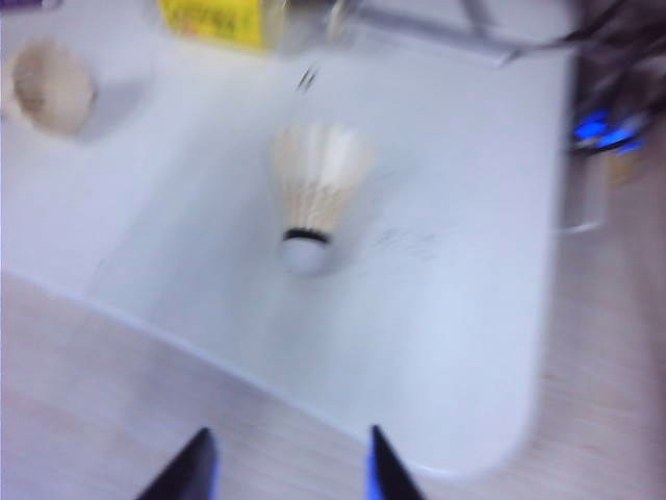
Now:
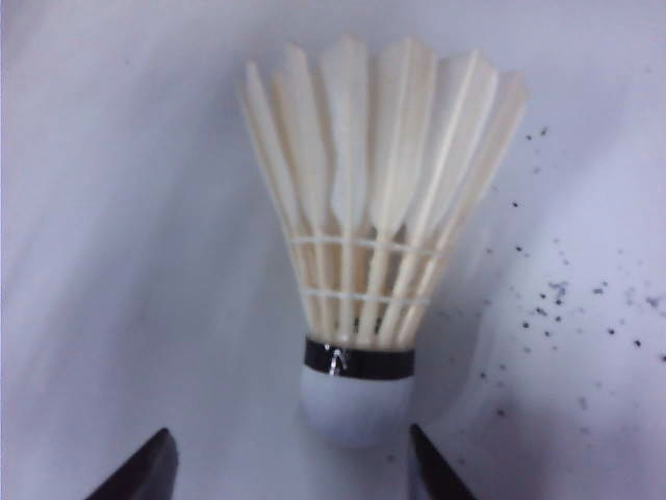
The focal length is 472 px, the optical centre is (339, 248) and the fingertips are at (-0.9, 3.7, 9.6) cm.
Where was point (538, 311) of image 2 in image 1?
[381, 239]
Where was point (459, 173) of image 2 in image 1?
[348, 172]
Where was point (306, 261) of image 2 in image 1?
[288, 199]
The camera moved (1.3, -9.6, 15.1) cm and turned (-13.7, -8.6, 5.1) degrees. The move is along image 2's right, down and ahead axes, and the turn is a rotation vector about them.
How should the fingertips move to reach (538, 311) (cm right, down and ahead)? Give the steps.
Same point in image 1: (381, 239)
Lens distortion: small
Without the rotation = (381, 239) rotated by (13.7, 8.6, -5.1) degrees = (451, 114)
Disparity in y = 114 - 311 = -197 px
Pixels from centre = 114 - 248 = -134 px
Depth = (focal length * move down - pixels from centre * move ahead) / disparity = (472 * (-9.6) - (-134) * 15.1) / (-197) = (-4531.2 - (-2023.4)) / (-197) = -2507.8 / (-197) = 12.7 cm
Right of the camera = (x - centre x) * depth / focal length = (538 - 339) * 12.7 / 472 = 5.4 cm
Down from the camera = (y - centre y) * depth / focal length = (311 - 248) * 12.7 / 472 = 1.7 cm
From the fingertips = (right, down, depth) - fingertips = (5.4, 1.7, 12.7) - (-0.9, 3.7, 9.6) = (6.3, -2.0, 3.1) cm
If I closed now, would that point be between the fingertips? no
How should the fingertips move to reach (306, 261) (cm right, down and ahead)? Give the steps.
Same point in image 1: (288, 199)
Lens distortion: small
Without the rotation = (288, 199) rotated by (13.7, 8.6, -5.1) degrees = (349, 82)
Disparity in y = 82 - 261 = -179 px
Pixels from centre = 82 - 248 = -166 px
Depth = (focal length * move down - pixels from centre * move ahead) / disparity = (472 * (-9.6) - (-166) * 15.1) / (-179) = (-4531.2 - (-2506.6)) / (-179) = -2024.6 / (-179) = 11.3 cm
Right of the camera = (x - centre x) * depth / focal length = (306 - 339) * 11.3 / 472 = -0.8 cm
Down from the camera = (y - centre y) * depth / focal length = (261 - 248) * 11.3 / 472 = 0.3 cm
From the fingertips = (right, down, depth) - fingertips = (-0.8, 0.3, 11.3) - (-0.9, 3.7, 9.6) = (0.1, -3.4, 1.7) cm
If I closed now, would that point be between the fingertips? no
